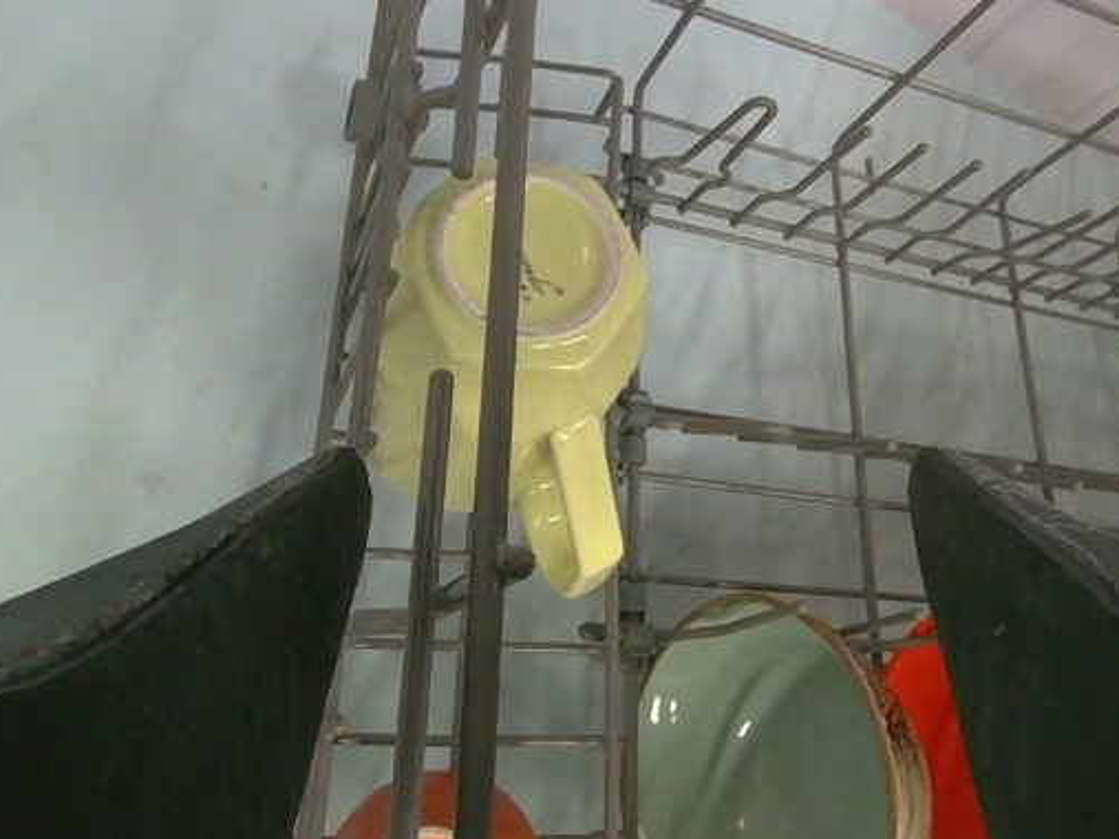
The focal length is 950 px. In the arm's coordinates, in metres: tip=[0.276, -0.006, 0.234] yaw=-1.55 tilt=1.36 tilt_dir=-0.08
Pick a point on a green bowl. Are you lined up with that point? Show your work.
Green bowl: at (773, 751)
Going straight down, the gripper lands at: (382, 659)
Offset right in the image ≈ 0.116 m
Offset up in the image ≈ -0.031 m
Image right, in the arm's axes = (cos(yaw), sin(yaw)) = (cos(-1.55), sin(-1.55)) = (0.021, -1.000)
Image up, in the arm's axes = (-sin(yaw), cos(yaw)) = (1.000, 0.021)
Move = offset right × image right + offset up × image up = 0.116 × (0.021, -1.000) + (-0.031) × (1.000, 0.021) = (-0.029, -0.117) m
New position = tip + move = (0.276, -0.006) + (-0.029, -0.117) = (0.247, -0.123) m
Distance to move = √((-0.029)² + (-0.117)²) = 0.121 m
Lined up (within 0.02 m)? 0.121 ≥ 0.02, so no
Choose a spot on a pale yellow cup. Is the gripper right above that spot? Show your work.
Pale yellow cup: at (577, 372)
Going straight down, the gripper lands at: (382, 659)
Offset right in the image ≈ 0.015 m
Offset up in the image ≈ 0.048 m
Image right, in the arm's axes = (cos(yaw), sin(yaw)) = (cos(-1.55), sin(-1.55)) = (0.021, -1.000)
Image up, in the arm's axes = (-sin(yaw), cos(yaw)) = (1.000, 0.021)
Move = offset right × image right + offset up × image up = 0.015 × (0.021, -1.000) + 0.048 × (1.000, 0.021) = (0.048, -0.014) m
New position = tip + move = (0.276, -0.006) + (0.048, -0.014) = (0.324, -0.020) m
Distance to move = √(0.048² + (-0.014)²) = 0.050 m
Lined up (within 0.02 m)? 0.050 ≥ 0.02, so no
